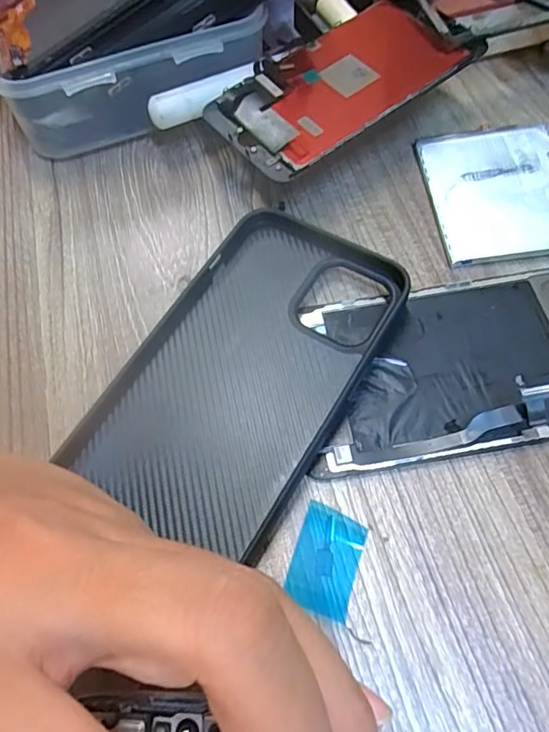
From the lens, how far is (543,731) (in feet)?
0.548

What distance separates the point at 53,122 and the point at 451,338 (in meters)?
0.215

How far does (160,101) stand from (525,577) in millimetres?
251

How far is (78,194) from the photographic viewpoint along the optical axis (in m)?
0.269

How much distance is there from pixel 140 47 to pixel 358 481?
21.4cm

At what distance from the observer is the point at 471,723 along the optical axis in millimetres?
168

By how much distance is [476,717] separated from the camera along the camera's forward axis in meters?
0.169

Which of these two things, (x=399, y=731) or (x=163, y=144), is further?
(x=163, y=144)

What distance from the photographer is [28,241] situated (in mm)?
256

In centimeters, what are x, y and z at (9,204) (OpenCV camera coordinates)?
(-13.5, -8.3, 26.7)

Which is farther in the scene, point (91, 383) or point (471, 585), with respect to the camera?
point (91, 383)

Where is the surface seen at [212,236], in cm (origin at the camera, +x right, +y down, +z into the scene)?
(-3.0, -6.3, 25.6)

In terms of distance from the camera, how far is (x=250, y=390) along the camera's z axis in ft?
0.703

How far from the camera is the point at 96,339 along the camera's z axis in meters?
0.231

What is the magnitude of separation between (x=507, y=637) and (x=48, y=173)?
28.8 centimetres

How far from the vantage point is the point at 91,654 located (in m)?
0.103

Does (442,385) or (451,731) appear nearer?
(451,731)

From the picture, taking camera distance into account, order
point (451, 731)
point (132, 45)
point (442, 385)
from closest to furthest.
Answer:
point (451, 731) → point (442, 385) → point (132, 45)

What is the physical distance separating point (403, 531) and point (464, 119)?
0.218 meters

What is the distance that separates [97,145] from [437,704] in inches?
11.29

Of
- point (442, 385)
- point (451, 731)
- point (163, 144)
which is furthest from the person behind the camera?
point (163, 144)

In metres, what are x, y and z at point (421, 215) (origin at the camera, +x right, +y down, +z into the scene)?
(0.071, -0.072, 0.256)

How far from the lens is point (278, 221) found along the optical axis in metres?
0.241
